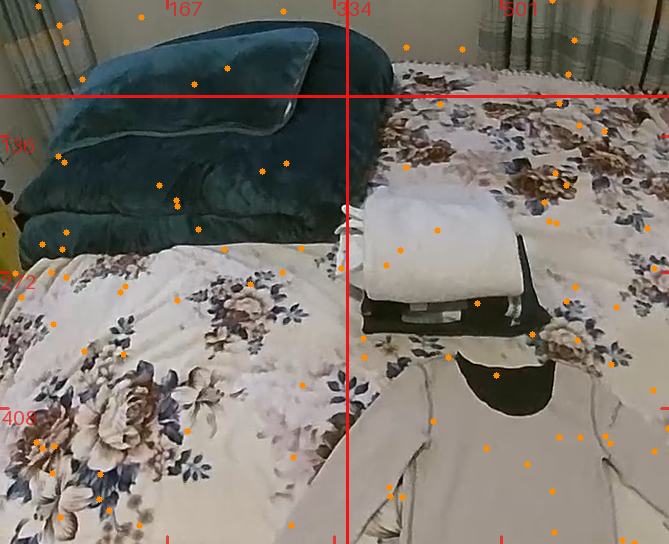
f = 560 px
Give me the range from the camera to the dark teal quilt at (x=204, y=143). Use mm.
about 1155 mm
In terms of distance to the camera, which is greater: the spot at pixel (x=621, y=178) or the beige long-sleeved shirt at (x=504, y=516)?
the spot at pixel (x=621, y=178)
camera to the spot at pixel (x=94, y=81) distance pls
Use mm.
about 1373 mm
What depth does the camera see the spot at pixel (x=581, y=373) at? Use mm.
about 784 mm
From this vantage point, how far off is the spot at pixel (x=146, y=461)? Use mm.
about 778 mm
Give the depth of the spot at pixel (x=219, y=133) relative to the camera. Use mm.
about 1173 mm
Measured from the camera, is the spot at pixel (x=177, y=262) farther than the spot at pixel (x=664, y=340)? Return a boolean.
true
